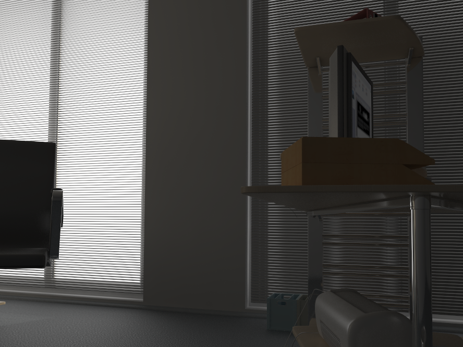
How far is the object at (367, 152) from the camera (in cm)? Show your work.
Edge pixels: (281, 162), (433, 158)
Actual size ≈ 38.4 cm
Size in the image = √((433 − 281)² + (162 − 158)²) = 152 px
Focal length ≈ 460 px
Distance = focal length × actual size ÷ size in the image = 460 × 38.4 ÷ 152 = 116.2 cm
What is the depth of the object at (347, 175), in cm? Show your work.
Edge pixels: (281, 174), (425, 174)
Actual size ≈ 36.3 cm
Size in the image = 425 − 281 = 144 px
Distance = focal length × actual size ÷ size in the image = 460 × 36.3 ÷ 144 = 116.0 cm
